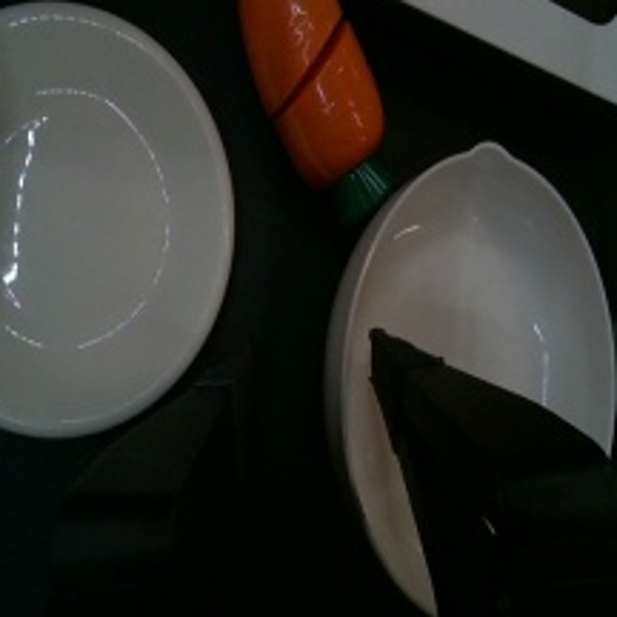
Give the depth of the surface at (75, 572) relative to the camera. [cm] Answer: Roughly 6.9 cm from the viewpoint.
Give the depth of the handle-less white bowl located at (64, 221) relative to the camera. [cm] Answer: Roughly 12.0 cm from the viewpoint.
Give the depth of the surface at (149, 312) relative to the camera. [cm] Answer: Roughly 12.5 cm from the viewpoint.
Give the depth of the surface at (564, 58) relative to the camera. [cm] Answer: Roughly 14.6 cm from the viewpoint.
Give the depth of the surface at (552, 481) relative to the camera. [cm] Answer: Roughly 7.4 cm from the viewpoint.
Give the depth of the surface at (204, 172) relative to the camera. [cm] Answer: Roughly 12.7 cm from the viewpoint.
